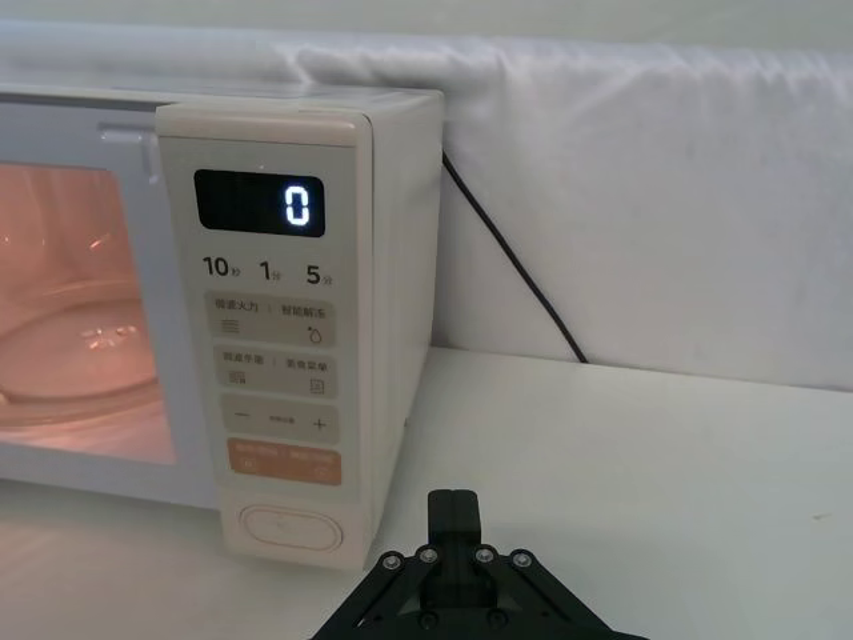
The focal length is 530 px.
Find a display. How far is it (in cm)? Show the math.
Pixel: (260, 204)
Edges: (196, 198), (325, 207)
Size in pixels = √((325 − 196)² + (207 − 198)²) = 129 px
Physical size ≈ 5.3 cm
Distance = focal length × physical size ÷ size in pixels = 530 × 5.3 ÷ 129 = 21.8 cm
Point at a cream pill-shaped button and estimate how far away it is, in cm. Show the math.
Pixel: (288, 524)
Edges: (238, 518), (341, 539)
Size in pixels = √((341 − 238)² + (539 − 518)²) = 105 px
Physical size ≈ 5.8 cm
Distance = focal length × physical size ÷ size in pixels = 530 × 5.8 ÷ 105 = 29.3 cm
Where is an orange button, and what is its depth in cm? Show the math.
Pixel: (285, 463)
Edges: (228, 454), (340, 469)
Size in pixels = √((340 − 228)² + (469 − 454)²) = 113 px
Physical size ≈ 5.9 cm
Distance = focal length × physical size ÷ size in pixels = 530 × 5.9 ÷ 113 = 27.7 cm
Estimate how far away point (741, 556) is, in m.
0.340
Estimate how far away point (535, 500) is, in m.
0.376
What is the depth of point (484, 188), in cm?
48.5
